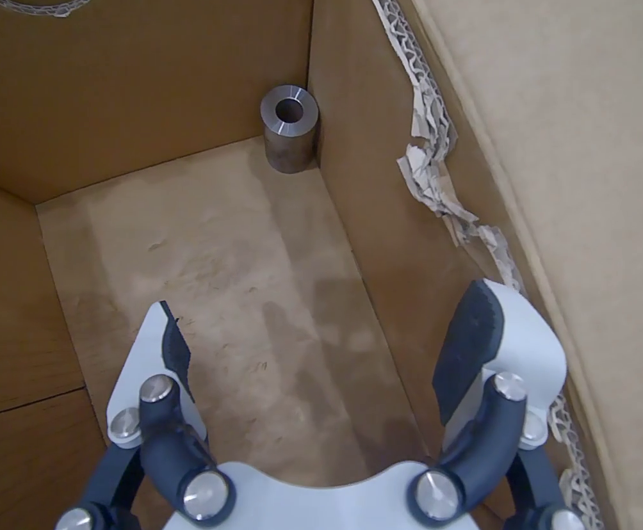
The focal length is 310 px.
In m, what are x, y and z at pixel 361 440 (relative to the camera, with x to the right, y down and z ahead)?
(0.030, 0.143, 0.246)

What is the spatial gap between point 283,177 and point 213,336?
149 millimetres

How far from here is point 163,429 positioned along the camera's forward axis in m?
0.074

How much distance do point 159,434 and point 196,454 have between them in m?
0.011

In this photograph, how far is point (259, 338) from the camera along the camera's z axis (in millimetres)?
257

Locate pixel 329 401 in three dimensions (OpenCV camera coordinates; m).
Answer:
(0.004, 0.114, 0.251)

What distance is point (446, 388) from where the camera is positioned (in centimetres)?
9.1

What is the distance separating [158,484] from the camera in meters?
0.065

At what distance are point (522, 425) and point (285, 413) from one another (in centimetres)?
21.3

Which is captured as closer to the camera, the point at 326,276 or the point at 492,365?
the point at 492,365

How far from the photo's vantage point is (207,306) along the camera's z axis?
258mm

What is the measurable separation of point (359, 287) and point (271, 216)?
99 millimetres

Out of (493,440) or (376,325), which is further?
(376,325)

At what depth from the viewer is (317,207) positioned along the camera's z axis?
0.918 feet

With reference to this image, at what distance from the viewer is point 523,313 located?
8.0 cm

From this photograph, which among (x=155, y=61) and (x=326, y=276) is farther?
(x=326, y=276)

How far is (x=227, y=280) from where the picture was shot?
0.863ft
